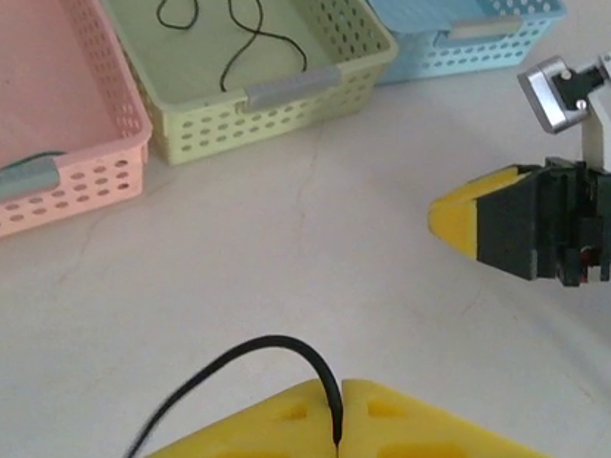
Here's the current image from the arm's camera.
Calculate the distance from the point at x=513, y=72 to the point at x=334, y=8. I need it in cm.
21.6cm
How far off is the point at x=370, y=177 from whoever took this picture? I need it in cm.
50.3cm
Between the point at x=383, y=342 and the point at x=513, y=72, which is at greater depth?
the point at x=513, y=72
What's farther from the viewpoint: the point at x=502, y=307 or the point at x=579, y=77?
the point at x=502, y=307
